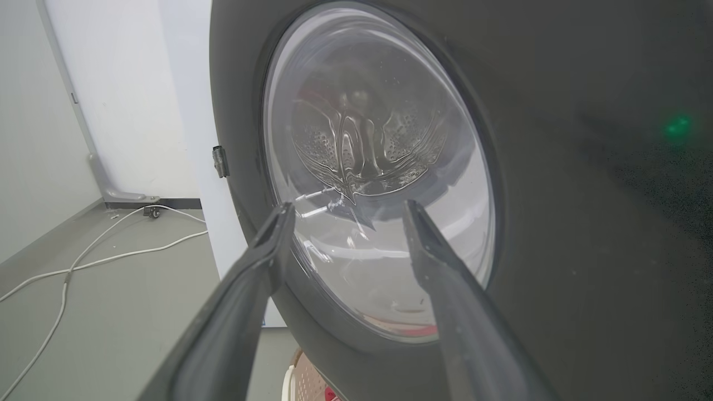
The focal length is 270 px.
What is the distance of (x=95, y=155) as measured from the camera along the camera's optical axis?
1011mm

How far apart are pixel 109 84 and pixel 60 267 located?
0.63m

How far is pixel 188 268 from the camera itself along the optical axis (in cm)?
85.1

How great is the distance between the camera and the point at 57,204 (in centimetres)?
89.4

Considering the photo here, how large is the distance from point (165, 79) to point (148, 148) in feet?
0.94

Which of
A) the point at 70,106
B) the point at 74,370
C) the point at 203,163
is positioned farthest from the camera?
the point at 70,106

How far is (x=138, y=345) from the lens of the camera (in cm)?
61.7

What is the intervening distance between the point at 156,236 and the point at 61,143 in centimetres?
44.6

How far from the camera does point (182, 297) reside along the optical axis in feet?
2.45

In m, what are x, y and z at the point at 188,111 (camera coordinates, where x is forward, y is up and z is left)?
(0.401, 0.122, 0.247)

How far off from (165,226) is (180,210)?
0.396ft

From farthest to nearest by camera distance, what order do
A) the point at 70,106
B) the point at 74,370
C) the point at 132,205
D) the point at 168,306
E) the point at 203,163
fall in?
the point at 132,205 > the point at 70,106 > the point at 168,306 > the point at 74,370 > the point at 203,163

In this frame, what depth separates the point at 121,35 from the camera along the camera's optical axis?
0.83 metres

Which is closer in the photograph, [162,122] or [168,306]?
[168,306]

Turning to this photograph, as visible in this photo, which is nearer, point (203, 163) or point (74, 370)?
point (203, 163)

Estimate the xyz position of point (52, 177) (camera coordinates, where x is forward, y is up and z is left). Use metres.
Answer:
(0.867, 0.050, 1.020)

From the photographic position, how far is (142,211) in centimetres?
112.8

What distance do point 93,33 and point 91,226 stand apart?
71.2 cm

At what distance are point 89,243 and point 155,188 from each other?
29.2 cm

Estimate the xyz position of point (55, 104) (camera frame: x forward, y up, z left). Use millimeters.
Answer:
(852, 293, 999)

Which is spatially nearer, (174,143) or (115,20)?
(115,20)

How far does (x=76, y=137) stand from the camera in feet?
3.08

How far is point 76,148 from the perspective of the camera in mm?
944
